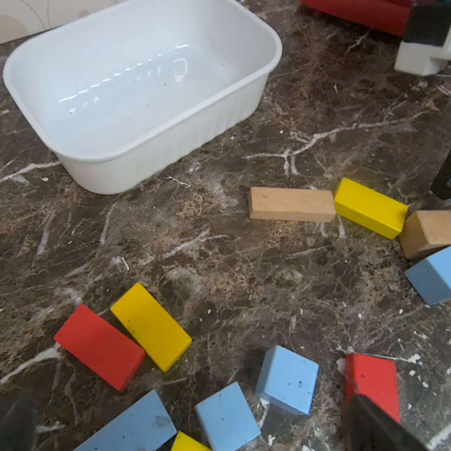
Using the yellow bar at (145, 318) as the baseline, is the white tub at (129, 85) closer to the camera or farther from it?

farther

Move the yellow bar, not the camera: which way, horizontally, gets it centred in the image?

right

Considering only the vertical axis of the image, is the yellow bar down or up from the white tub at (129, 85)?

down

